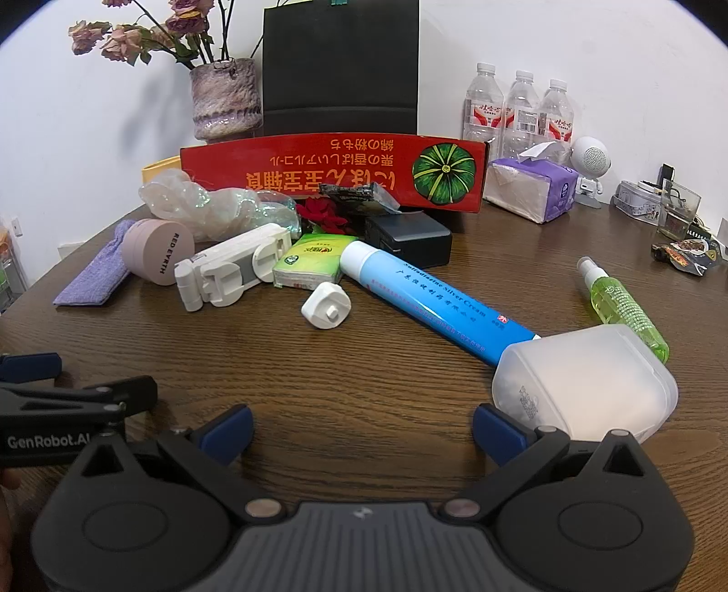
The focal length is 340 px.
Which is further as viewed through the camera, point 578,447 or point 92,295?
point 92,295

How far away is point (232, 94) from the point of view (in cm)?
43.9

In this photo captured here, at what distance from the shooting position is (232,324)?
0.692 feet

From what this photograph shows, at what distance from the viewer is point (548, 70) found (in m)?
0.41

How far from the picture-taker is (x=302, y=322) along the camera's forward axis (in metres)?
0.21

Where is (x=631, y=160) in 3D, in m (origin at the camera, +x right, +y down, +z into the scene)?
(0.546, -0.345, 0.464)

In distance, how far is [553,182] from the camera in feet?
1.10

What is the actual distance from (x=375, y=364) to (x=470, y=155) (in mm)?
212

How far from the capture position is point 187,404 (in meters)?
0.16

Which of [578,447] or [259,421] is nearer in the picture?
[578,447]

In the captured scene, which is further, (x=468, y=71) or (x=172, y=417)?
(x=468, y=71)

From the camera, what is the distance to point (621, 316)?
179 millimetres

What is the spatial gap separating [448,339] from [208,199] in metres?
0.22

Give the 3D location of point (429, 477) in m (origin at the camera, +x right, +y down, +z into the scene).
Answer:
(0.027, 0.062, 0.130)

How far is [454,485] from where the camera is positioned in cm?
12.7

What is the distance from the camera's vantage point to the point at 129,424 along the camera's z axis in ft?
0.47

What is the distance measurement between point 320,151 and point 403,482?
0.921ft

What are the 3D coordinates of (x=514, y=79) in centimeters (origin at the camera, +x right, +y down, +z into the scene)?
(26.7, -44.3, 43.5)

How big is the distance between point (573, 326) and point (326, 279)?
7.13 inches

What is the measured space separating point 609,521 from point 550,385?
81mm

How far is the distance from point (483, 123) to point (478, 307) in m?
0.44

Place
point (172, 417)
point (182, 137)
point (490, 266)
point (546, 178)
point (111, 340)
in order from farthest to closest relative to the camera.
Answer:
1. point (182, 137)
2. point (546, 178)
3. point (490, 266)
4. point (111, 340)
5. point (172, 417)

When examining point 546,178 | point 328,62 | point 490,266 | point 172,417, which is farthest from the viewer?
point 328,62
